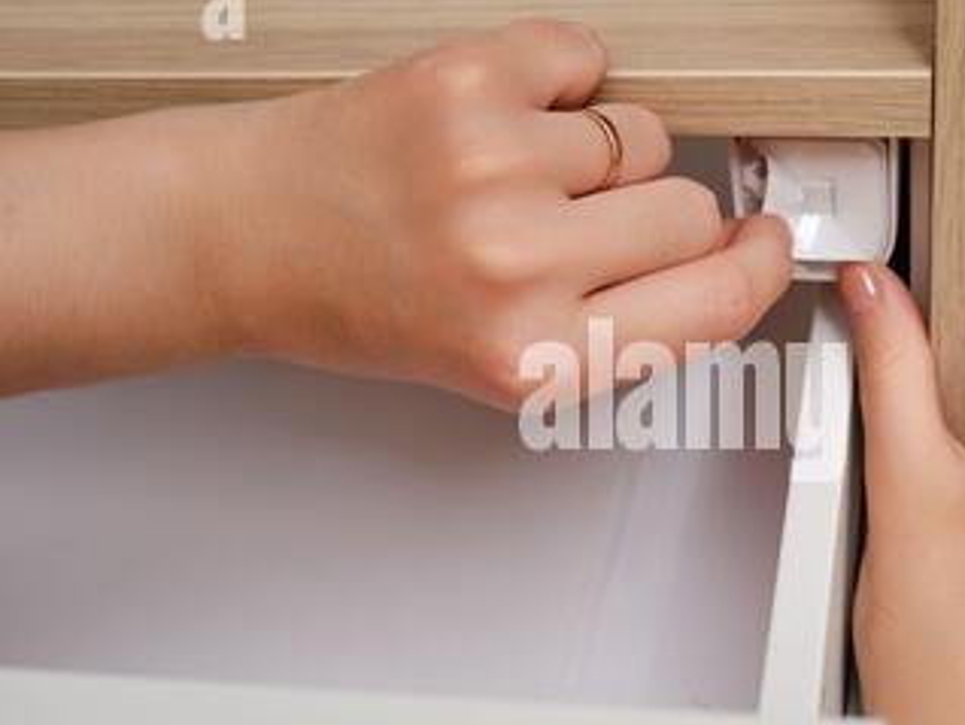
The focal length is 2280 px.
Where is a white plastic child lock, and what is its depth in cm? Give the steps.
Location: (823, 198)
Edge pixels: (732, 162), (893, 225)
Apparent size = sqrt((893 - 732)^2 + (225 - 162)^2) = 173 px
Actual size ≈ 4.1 cm
Depth = focal length * actual size / apparent size = 2280 * 4.1 / 173 = 54.0 cm
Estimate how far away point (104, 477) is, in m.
0.670
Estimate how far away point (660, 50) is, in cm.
53.0
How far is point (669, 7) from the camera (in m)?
0.551
